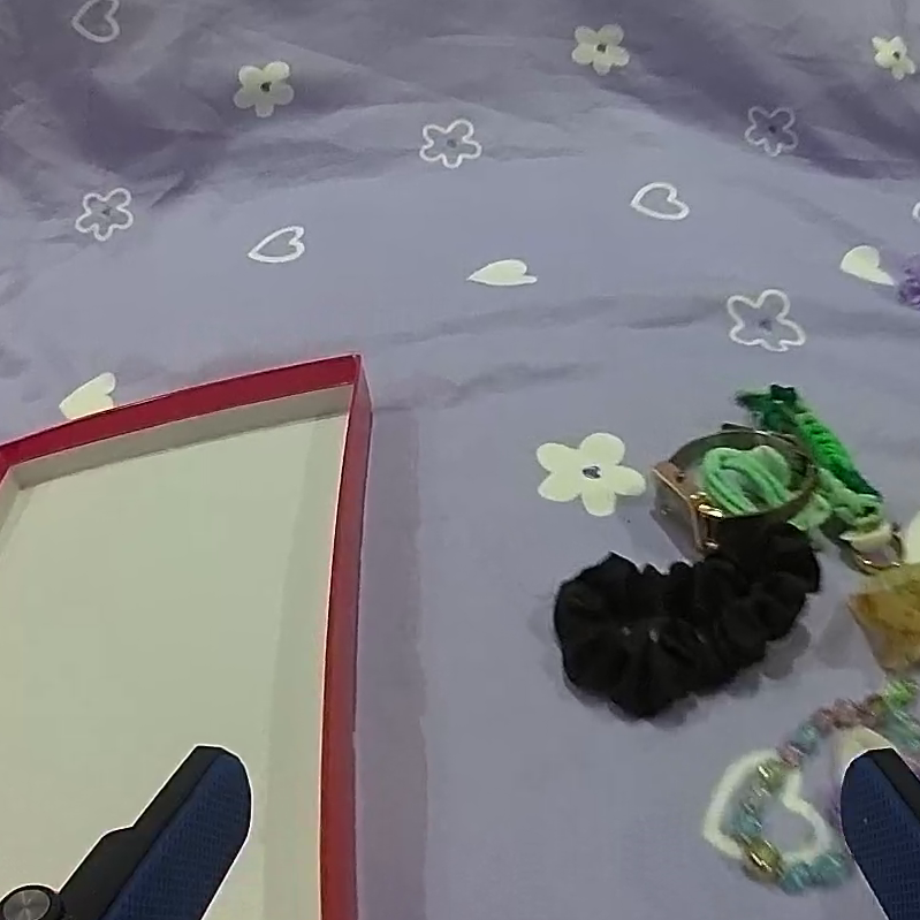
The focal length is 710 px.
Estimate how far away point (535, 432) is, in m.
0.295
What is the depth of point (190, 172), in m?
0.391
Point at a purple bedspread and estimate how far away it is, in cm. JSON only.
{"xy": [593, 130], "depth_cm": 44.6}
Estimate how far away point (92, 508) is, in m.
0.282
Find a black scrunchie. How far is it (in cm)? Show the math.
Pixel: (645, 639)
Edge pixels: (561, 648), (805, 603)
Size in pixels = sqrt((805 - 561)^2 + (648 - 603)^2) = 248 px
Real size: about 7.7 cm
Distance from the camera = focal length * real size / size in pixels = 710 * 7.7 / 248 = 22.0 cm
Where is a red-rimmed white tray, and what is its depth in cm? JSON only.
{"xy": [139, 587], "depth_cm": 25.0}
